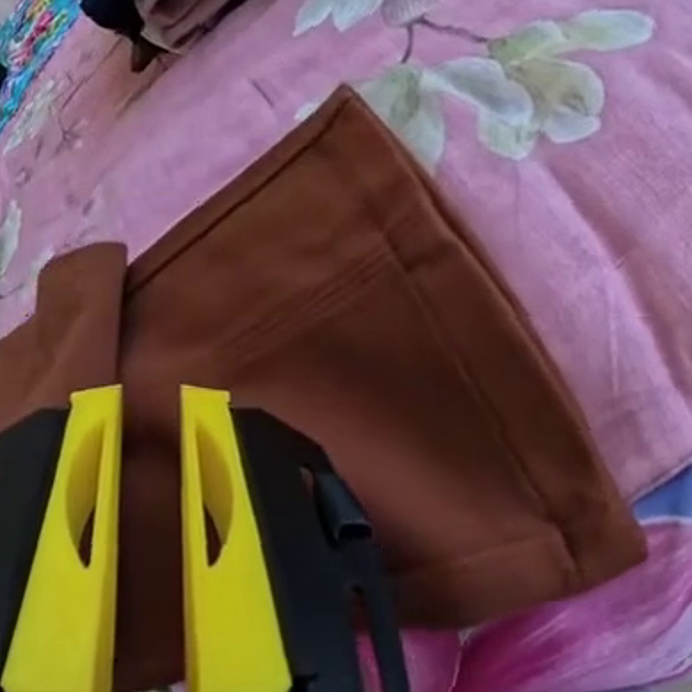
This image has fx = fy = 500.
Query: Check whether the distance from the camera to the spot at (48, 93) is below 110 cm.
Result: yes
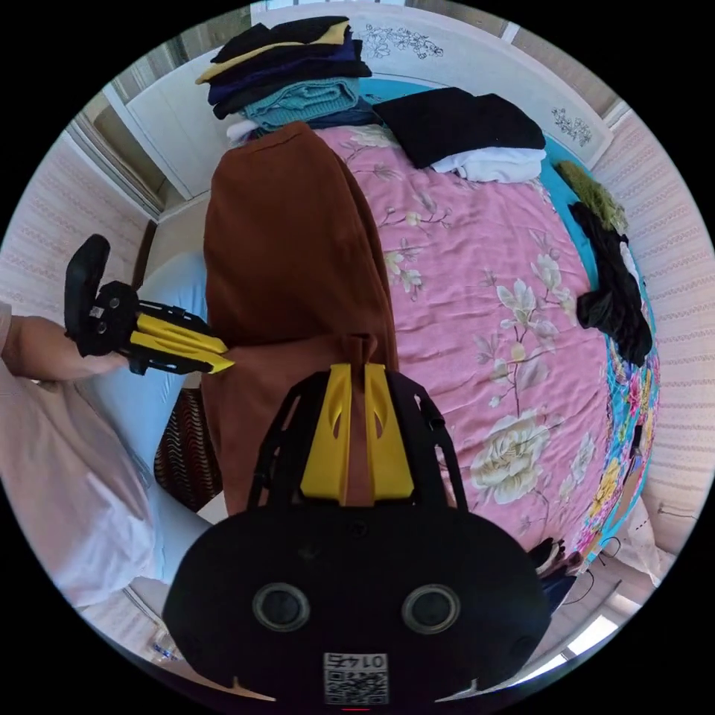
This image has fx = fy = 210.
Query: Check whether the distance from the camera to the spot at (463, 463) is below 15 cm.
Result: no
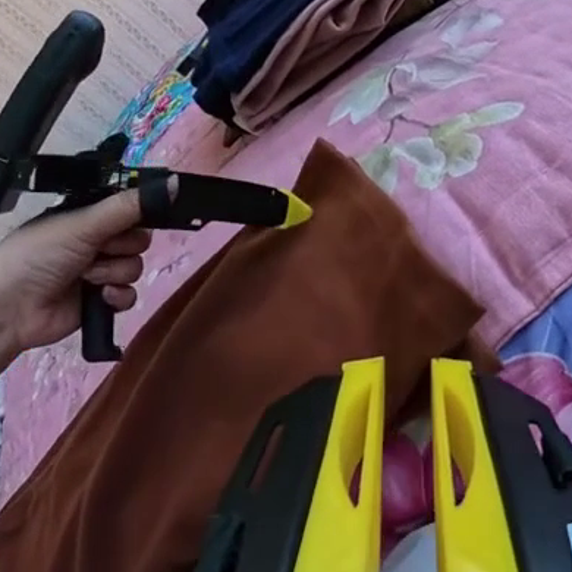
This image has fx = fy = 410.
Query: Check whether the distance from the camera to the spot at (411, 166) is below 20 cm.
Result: no
